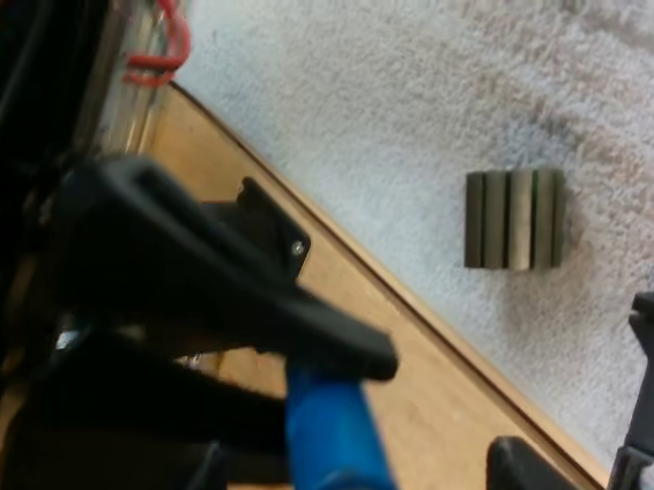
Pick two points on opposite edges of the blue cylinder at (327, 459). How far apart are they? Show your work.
Physical size ≈ 1.7 cm
Endpoints: (290, 464), (383, 453)
Apparent size = √((383 − 290)² + (464 − 453)²) = 94 px
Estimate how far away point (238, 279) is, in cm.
13.8
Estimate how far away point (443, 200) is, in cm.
35.1
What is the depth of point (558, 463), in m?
0.31
